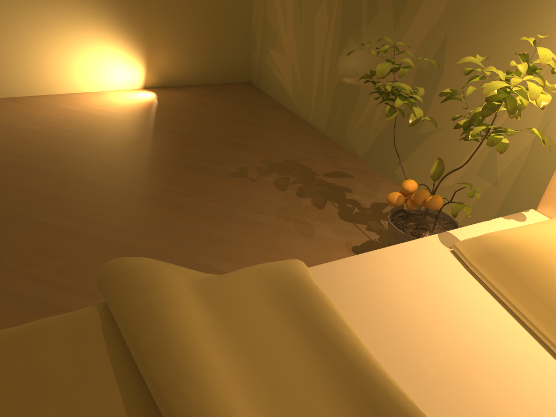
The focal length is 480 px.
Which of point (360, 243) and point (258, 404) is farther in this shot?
point (360, 243)

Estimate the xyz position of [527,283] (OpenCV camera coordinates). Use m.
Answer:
(0.60, 0.18, 1.16)

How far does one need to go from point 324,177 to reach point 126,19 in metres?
1.92

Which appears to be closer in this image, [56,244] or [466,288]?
[466,288]

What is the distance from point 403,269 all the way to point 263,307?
437mm

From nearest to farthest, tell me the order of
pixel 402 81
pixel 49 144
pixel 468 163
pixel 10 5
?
1. pixel 468 163
2. pixel 402 81
3. pixel 49 144
4. pixel 10 5

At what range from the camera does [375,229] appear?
2.19m

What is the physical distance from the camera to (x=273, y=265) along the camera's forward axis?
3.91 feet

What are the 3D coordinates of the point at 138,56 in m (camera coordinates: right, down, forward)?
(-1.03, -1.12, 3.54)

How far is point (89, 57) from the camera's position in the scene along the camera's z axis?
339cm

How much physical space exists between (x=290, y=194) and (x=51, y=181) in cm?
117

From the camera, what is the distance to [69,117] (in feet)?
10.1

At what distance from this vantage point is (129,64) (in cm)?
354

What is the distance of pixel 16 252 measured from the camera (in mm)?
1844

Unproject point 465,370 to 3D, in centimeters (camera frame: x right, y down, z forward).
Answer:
(39, 34, 101)

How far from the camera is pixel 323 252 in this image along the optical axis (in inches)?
78.8

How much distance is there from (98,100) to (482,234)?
286cm

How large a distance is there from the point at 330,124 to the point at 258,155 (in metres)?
0.58

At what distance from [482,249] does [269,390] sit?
0.73 meters

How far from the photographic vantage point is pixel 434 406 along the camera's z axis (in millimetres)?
926

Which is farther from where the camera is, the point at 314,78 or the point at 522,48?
the point at 314,78

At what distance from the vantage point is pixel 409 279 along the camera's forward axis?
126 cm

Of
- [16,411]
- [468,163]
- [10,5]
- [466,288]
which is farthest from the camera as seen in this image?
[10,5]
